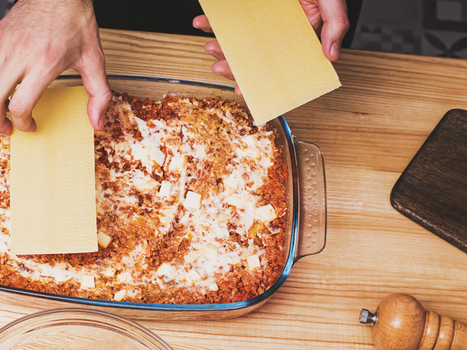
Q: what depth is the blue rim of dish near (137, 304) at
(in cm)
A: around 59.0 centimetres
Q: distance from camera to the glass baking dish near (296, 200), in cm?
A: around 65.3 centimetres
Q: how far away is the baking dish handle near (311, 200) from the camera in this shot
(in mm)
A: around 652 millimetres
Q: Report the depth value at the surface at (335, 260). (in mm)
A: around 689 millimetres
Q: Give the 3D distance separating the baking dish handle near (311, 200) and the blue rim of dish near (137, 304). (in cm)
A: around 20.8 centimetres
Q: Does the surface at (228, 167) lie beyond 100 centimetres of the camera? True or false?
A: false
